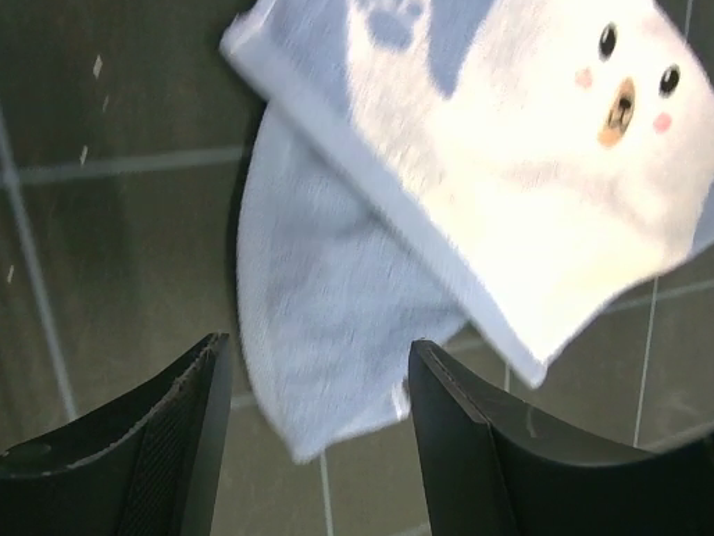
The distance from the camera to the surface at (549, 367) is 31.1 centimeters.
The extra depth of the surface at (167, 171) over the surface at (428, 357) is 8.0 centimeters.
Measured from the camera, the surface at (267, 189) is 21.0 centimeters away.
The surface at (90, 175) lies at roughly 19.6 centimeters from the camera.
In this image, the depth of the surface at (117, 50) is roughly 19.0 centimeters.
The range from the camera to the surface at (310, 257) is 21.7 centimeters.
